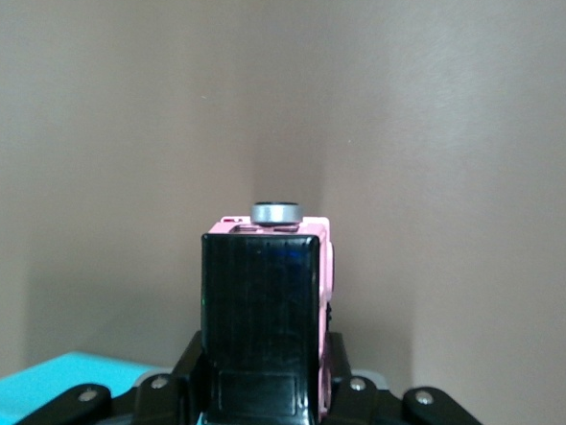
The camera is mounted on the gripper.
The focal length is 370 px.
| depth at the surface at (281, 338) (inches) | 5 |
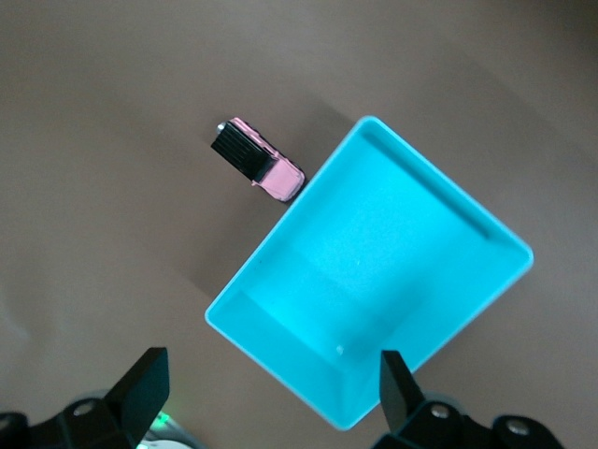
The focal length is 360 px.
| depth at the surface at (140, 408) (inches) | 5 |
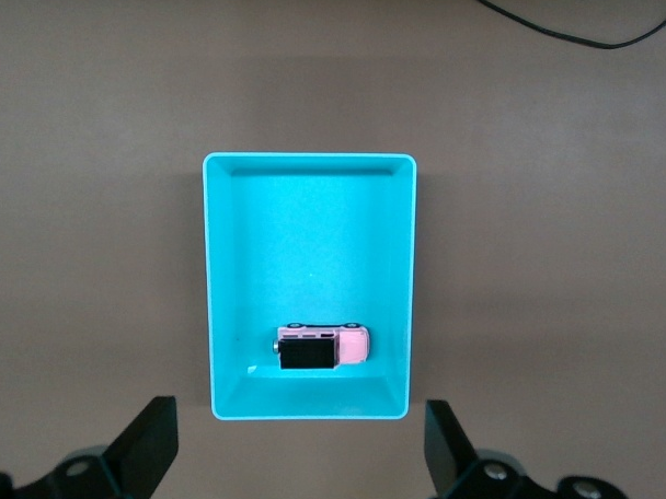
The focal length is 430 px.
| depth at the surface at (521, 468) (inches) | 24 |
